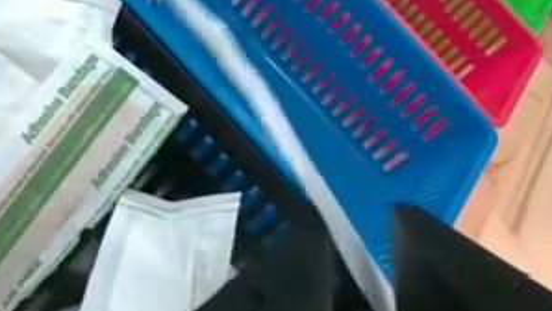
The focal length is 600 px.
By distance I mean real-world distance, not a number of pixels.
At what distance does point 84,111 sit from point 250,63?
0.115 m

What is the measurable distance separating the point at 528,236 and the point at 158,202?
0.247 meters

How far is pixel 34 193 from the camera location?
0.507ft

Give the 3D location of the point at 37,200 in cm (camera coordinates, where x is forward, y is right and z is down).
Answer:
(15.5, -6.0, 1.1)

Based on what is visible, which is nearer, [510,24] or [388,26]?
[388,26]

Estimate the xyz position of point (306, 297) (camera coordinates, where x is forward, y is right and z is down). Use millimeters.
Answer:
(70, 4, 16)

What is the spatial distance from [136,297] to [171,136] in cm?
6.0

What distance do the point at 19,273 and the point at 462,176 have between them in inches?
6.06

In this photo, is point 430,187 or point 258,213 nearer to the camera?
point 258,213

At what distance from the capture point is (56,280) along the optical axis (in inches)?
6.57

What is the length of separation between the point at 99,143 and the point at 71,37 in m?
0.031

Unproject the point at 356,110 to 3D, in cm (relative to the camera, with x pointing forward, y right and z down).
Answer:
(27.5, 3.8, -2.1)

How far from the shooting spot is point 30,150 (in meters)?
0.154

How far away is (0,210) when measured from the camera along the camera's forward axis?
153mm

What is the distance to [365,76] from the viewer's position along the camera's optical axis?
0.267 m

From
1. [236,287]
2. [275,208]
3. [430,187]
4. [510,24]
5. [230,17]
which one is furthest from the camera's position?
[510,24]

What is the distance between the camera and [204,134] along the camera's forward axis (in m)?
0.178

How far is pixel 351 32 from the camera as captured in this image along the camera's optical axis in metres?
0.261

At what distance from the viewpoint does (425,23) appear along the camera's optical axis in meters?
0.356

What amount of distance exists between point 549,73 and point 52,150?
0.423 m

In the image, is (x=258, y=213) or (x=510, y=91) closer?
(x=258, y=213)

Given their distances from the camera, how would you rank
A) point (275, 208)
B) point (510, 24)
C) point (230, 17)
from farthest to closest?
point (510, 24), point (230, 17), point (275, 208)

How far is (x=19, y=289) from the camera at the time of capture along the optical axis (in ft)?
0.503
